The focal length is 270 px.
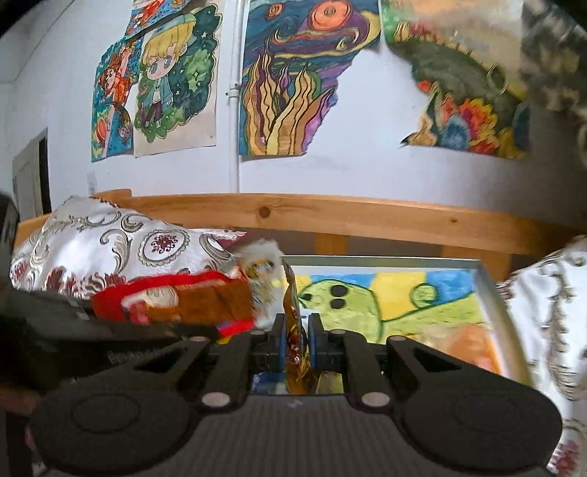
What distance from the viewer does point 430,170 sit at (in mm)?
384

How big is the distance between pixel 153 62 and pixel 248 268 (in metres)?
0.620

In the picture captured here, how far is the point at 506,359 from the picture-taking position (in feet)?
0.623

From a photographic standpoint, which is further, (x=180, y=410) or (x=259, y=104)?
(x=259, y=104)

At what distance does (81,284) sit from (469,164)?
0.587 metres

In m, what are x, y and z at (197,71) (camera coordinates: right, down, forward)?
(-0.207, -0.382, 0.446)

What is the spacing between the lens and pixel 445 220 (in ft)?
1.105

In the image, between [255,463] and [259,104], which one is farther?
[259,104]

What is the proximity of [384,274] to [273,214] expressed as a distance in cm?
19.1

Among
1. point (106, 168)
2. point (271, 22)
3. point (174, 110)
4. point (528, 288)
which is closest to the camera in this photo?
point (528, 288)

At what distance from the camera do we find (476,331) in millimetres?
182

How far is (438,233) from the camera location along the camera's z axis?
34.5 cm

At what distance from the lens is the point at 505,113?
12.01 inches

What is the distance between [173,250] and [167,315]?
19.2cm

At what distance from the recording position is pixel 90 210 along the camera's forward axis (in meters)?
0.340

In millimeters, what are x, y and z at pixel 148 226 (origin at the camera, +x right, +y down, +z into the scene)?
(-221, -42, 362)

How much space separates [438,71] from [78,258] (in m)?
0.608

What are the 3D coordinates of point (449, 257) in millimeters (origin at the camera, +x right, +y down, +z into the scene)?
(219, 4, 348)

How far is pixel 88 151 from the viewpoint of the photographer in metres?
0.627

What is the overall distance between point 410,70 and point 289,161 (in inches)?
10.50

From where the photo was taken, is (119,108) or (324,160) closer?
(324,160)

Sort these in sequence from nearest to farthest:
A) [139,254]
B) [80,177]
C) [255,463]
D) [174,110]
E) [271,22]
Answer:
[255,463]
[139,254]
[271,22]
[174,110]
[80,177]

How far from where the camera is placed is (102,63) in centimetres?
52.0
